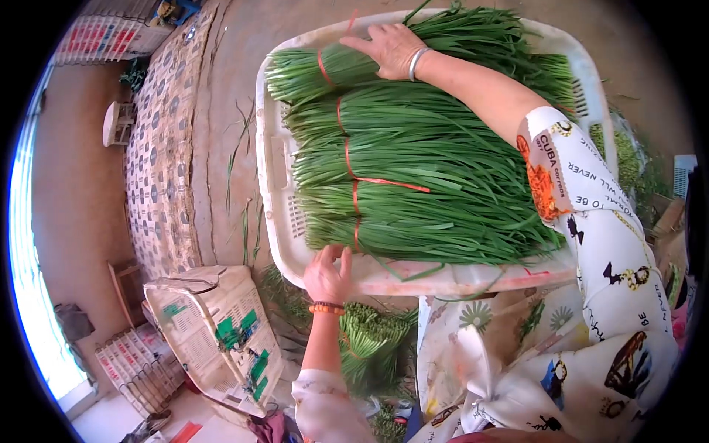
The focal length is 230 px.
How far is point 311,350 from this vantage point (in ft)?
0.997

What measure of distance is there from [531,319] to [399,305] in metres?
0.477

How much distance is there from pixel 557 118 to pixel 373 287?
1.120 feet

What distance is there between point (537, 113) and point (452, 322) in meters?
0.332

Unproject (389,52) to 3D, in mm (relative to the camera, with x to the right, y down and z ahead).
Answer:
(43, -229, 236)

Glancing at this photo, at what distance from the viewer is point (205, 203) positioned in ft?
2.974

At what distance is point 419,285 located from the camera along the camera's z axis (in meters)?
0.341

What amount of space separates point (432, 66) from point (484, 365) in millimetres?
366

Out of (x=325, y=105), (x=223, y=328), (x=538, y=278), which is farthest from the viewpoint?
(x=223, y=328)

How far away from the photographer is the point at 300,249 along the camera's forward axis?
448 millimetres

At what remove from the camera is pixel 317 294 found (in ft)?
1.173

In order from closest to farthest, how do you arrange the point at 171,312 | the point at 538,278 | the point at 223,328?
1. the point at 538,278
2. the point at 223,328
3. the point at 171,312

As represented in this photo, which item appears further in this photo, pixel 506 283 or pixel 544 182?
pixel 506 283

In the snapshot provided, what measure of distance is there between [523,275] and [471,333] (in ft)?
0.472

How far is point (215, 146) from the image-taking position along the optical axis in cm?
83.0

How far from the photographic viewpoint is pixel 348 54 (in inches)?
10.75

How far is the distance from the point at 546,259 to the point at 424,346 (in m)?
0.287

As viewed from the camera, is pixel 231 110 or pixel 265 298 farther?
pixel 265 298

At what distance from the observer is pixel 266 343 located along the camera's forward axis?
88.5 centimetres

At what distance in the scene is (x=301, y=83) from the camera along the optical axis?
31.5cm

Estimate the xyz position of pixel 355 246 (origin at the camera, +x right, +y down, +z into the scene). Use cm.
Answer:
(-0.3, 4.3, 43.8)

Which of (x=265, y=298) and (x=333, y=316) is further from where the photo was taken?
(x=265, y=298)

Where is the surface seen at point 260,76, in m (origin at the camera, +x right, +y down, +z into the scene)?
(-0.180, -0.277, 0.327)
